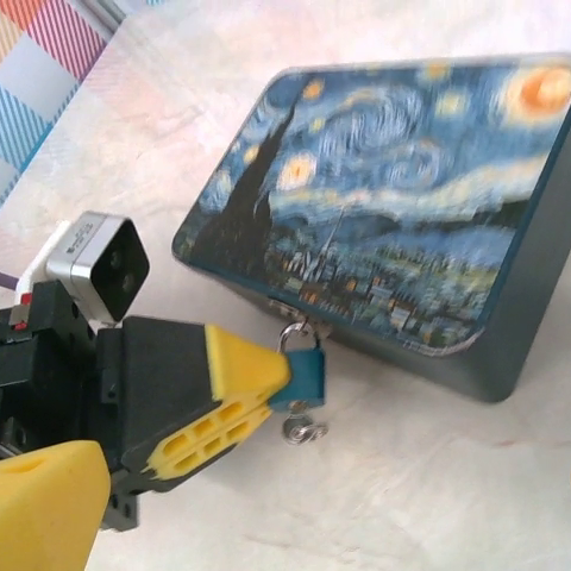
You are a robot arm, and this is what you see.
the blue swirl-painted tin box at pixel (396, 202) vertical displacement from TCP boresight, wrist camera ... 0.8 inches up.
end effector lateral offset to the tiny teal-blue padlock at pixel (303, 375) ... 0.5 inches left.
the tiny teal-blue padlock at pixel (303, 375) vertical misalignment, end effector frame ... 2.0 inches down.
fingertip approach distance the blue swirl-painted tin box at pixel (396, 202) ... 4.5 inches.
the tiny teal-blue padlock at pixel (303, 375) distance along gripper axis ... 3.8 inches.
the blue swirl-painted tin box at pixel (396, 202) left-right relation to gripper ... Right.
